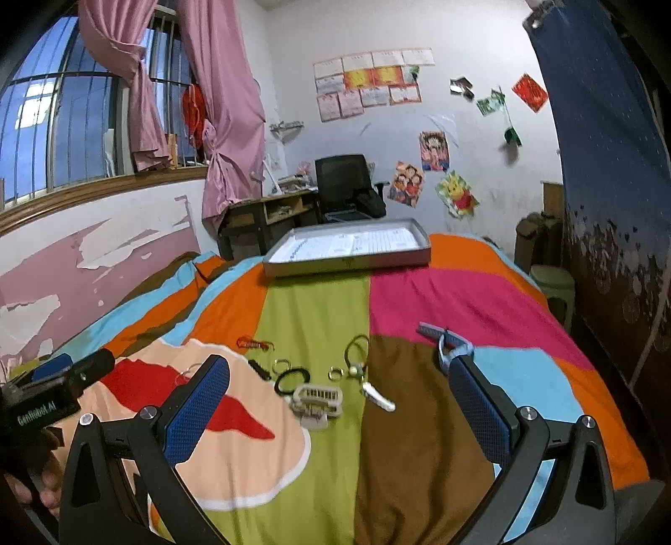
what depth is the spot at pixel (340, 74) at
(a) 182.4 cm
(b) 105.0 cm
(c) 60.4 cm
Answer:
(a)
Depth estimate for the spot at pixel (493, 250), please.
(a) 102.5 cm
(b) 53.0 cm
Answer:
(b)
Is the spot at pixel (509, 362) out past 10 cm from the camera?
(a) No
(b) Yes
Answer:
(b)
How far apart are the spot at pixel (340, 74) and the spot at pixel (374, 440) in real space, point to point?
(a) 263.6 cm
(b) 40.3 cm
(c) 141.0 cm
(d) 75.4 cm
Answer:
(a)
